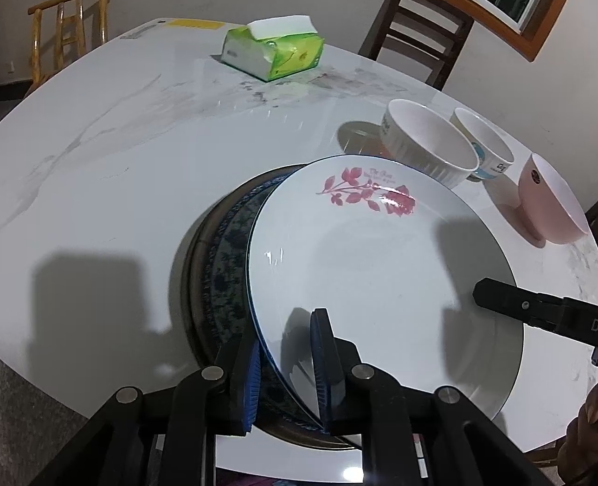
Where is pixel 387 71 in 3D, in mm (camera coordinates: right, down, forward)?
(192, -367, 515)

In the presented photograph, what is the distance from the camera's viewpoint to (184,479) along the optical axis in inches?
1.51

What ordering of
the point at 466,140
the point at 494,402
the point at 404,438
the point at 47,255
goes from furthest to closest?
1. the point at 466,140
2. the point at 47,255
3. the point at 494,402
4. the point at 404,438

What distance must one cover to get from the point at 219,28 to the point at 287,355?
0.643 meters

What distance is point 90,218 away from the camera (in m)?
0.180

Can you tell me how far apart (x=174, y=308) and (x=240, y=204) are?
8.1cm

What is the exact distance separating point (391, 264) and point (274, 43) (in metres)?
0.323

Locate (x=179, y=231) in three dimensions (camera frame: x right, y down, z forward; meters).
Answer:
(-0.086, -0.008, 0.195)

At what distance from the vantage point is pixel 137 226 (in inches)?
7.39

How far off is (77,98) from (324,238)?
37.1 cm

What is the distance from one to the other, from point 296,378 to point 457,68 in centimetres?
133.7

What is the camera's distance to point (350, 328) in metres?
0.142

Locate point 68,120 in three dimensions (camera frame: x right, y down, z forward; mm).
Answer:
(-268, -145, 230)

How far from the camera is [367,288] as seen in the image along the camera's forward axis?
158 millimetres

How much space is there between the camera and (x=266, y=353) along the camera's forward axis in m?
0.096

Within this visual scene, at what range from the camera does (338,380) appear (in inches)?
2.86

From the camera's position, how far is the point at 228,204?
0.187m

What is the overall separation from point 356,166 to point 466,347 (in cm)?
13.5

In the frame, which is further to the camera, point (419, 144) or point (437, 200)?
point (419, 144)

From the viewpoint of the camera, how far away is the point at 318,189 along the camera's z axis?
0.160 m

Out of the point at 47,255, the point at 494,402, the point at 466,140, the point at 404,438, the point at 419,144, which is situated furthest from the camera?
the point at 466,140

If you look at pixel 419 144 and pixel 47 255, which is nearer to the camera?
pixel 47 255

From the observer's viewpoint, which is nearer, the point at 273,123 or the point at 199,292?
the point at 199,292
